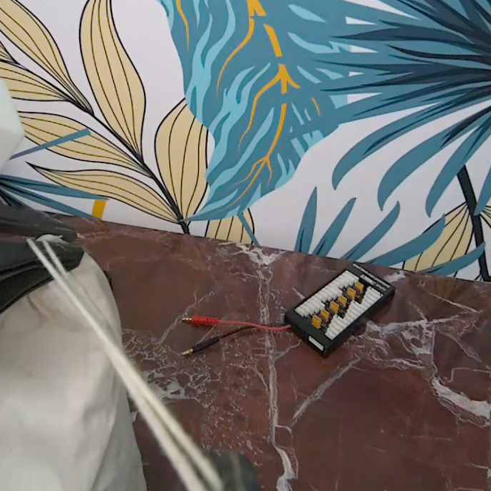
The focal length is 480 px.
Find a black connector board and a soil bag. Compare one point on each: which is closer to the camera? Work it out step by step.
Black connector board: pixel (340, 310), depth ≈ 60.4 cm
Soil bag: pixel (26, 420), depth ≈ 28.8 cm
Compare the depths: 28.8 < 60.4
Answer: soil bag
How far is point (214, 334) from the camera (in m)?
0.597
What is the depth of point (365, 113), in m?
0.618
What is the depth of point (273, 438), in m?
0.490
